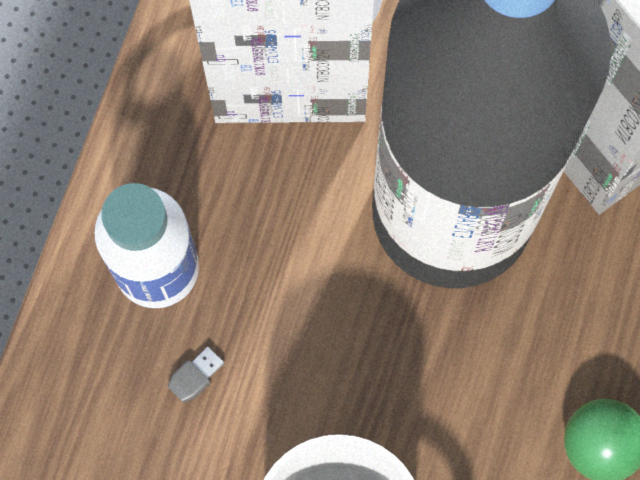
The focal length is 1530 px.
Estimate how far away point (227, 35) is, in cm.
72.3
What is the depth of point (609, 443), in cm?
75.5
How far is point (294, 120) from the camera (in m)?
0.84
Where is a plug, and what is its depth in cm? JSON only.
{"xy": [194, 375], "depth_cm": 79.8}
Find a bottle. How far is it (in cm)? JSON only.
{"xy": [147, 245], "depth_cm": 72.7}
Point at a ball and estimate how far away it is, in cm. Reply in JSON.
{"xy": [604, 440], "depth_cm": 75.5}
